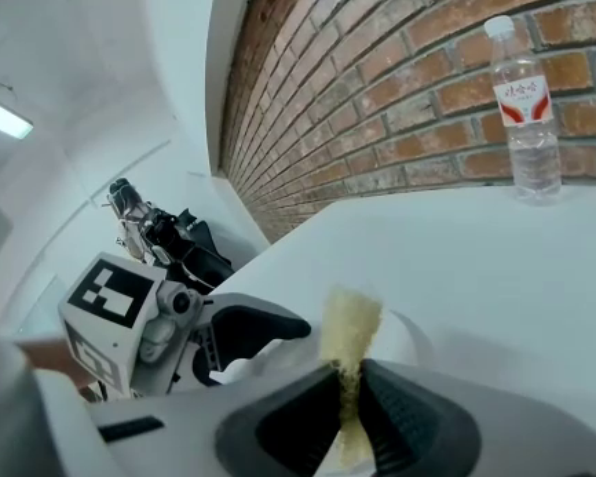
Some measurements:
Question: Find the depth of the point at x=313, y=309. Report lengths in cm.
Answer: 25.5 centimeters.

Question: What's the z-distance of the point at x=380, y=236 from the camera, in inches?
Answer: 12.7 inches.

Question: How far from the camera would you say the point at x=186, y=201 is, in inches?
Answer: 102.5 inches.

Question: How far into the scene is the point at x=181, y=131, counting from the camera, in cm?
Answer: 249.5 centimeters.

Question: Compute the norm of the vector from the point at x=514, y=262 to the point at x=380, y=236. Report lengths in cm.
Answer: 20.9 centimeters.

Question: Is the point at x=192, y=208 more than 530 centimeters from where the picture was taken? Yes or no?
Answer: No.

